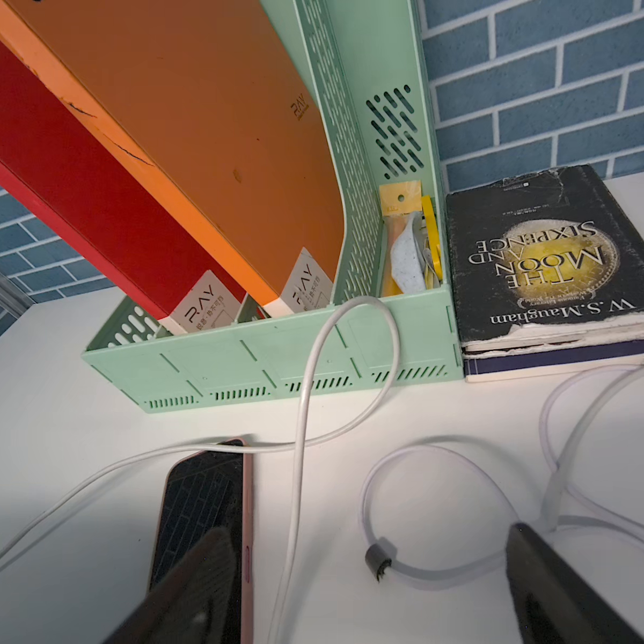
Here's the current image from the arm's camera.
Q1. Suppose you drive the end effector forward by 30 inches. Would you still come up short of the green file organizer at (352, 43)?
A: No
B: Yes
A1. A

Q2. What lateral offset do the fingertips have to make up to be aligned with the phone?
A: 5 inches to the left
B: 5 inches to the right
A2. A

Q3. What's the left-right and up-down distance between where the gripper is pointing and the green file organizer?
A: 0 inches to the left and 7 inches down
B: 0 inches to the left and 7 inches up
A3. B

Q4. Where along the depth axis is the phone, counting from the camera?
A: 11 inches
B: 6 inches
A4. A

